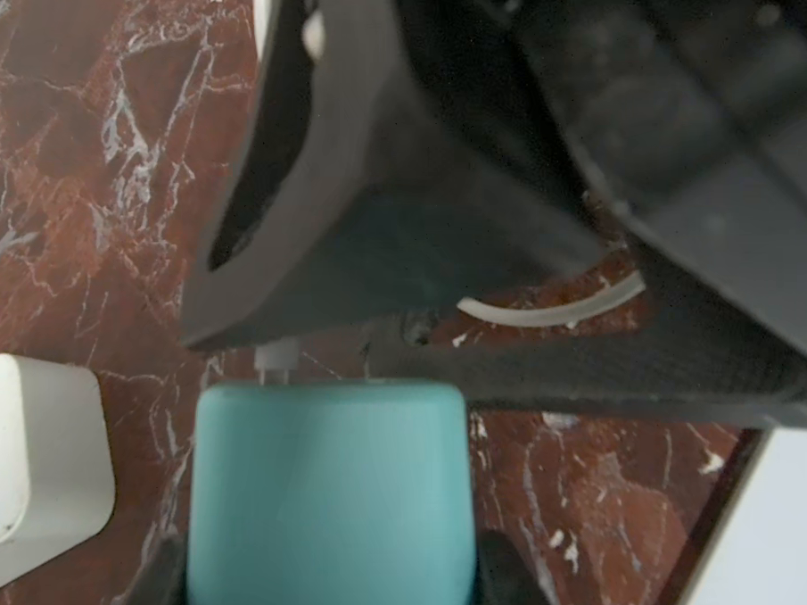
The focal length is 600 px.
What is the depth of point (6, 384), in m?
0.17
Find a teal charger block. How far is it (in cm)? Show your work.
Pixel: (331, 563)
Opposite edges: (186, 570), (474, 569)
Size in the image = sqrt((474 - 186)**2 + (570 - 569)**2) = 288 px
Actual size ~ 3.8 cm
Distance = focal length * actual size / size in the image = 600 * 3.8 / 288 = 7.9 cm
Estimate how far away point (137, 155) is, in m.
0.22
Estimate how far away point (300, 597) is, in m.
0.08
